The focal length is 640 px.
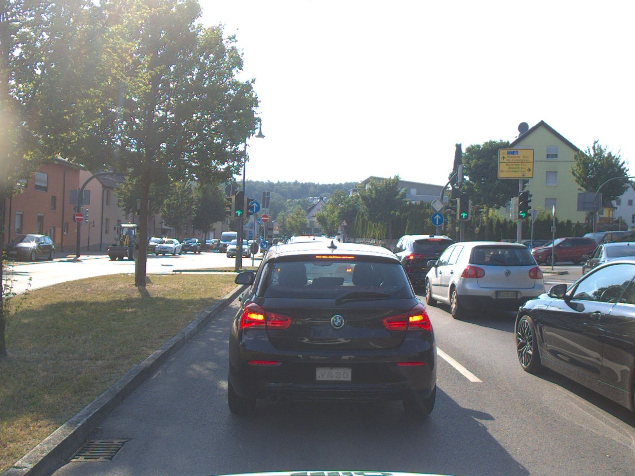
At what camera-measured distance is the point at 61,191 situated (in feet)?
169

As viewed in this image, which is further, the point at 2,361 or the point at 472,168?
the point at 472,168

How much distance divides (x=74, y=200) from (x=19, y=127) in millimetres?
40430

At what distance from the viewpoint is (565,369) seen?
7224 millimetres

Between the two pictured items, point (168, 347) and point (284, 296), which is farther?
point (168, 347)

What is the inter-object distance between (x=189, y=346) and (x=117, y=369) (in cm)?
220

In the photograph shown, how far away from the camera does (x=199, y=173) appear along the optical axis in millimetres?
16929

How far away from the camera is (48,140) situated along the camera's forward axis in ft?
20.3

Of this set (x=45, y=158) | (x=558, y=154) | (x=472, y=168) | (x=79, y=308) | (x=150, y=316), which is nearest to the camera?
(x=45, y=158)

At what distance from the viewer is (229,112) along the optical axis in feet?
54.1

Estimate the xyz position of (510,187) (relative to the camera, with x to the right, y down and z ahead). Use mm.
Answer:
(15851, -3956, 52825)

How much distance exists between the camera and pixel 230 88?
50.8 feet

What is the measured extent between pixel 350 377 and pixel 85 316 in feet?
24.7

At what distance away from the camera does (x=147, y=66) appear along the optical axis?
294 inches

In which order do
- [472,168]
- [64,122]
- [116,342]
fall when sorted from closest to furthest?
[64,122]
[116,342]
[472,168]

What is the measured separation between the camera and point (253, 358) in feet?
15.9

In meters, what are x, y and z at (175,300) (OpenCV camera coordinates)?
(-3.06, 1.29, 13.76)

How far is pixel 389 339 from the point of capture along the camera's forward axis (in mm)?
4939

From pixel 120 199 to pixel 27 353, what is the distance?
183ft

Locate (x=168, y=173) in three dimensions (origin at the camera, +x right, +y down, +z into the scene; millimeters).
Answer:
(-3598, -1478, 15416)

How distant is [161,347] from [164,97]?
9.91 metres

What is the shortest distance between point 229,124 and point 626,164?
50998mm

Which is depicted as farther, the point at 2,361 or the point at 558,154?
the point at 558,154
